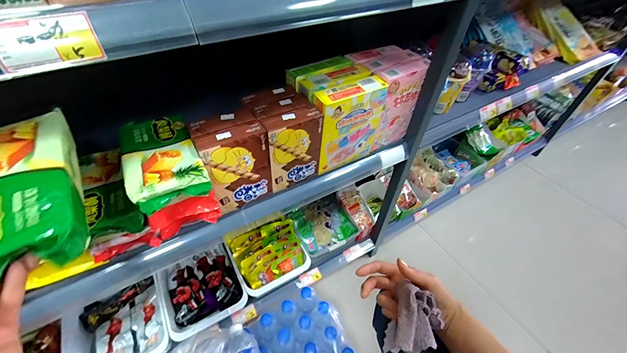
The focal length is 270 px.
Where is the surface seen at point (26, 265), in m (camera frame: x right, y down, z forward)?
(-0.258, 0.080, 0.247)

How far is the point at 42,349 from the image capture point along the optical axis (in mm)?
667

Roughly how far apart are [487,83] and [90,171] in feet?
3.300

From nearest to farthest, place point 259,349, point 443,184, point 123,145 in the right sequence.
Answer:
1. point 123,145
2. point 259,349
3. point 443,184

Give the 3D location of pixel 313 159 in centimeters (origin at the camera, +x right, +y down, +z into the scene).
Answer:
(0.0, -3.3, 53.6)

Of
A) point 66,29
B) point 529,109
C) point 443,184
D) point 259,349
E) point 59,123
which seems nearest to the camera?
point 66,29

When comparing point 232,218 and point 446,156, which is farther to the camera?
point 446,156

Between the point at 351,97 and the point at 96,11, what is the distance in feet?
1.130

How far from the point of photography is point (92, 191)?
41.4cm

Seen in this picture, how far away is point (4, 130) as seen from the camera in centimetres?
29.1

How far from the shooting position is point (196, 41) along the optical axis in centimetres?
28.0

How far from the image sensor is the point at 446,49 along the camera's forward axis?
0.542 meters

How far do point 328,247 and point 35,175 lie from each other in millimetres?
737

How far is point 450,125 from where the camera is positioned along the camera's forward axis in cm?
79.7

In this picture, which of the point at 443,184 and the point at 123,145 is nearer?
the point at 123,145

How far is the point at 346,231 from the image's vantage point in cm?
94.2

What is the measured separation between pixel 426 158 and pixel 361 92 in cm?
72.9

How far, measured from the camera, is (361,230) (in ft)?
3.117

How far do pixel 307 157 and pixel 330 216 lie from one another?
19.53 inches

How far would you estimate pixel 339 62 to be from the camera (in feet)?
1.808

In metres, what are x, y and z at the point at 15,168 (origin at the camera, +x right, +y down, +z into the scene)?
(-0.287, -0.008, 0.265)

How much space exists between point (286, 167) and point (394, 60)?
321 millimetres

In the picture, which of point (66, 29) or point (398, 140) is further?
point (398, 140)
